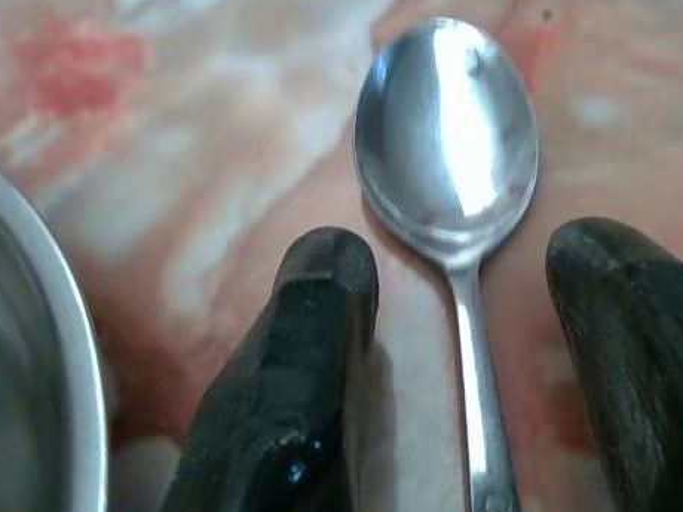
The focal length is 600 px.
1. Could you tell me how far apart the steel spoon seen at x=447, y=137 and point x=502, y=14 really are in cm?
7.4 cm
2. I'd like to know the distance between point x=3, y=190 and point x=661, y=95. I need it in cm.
15.2 cm
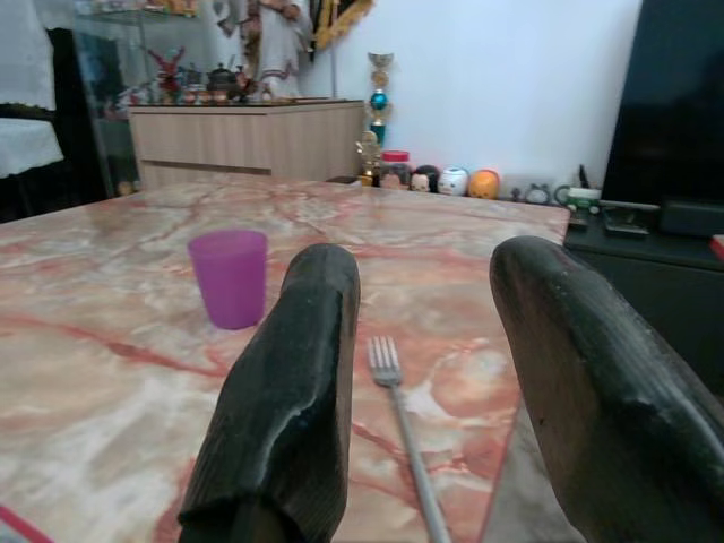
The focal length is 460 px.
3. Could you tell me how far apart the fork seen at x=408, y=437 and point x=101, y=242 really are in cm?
60.1 cm
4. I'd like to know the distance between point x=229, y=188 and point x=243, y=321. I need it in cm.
68.2 cm
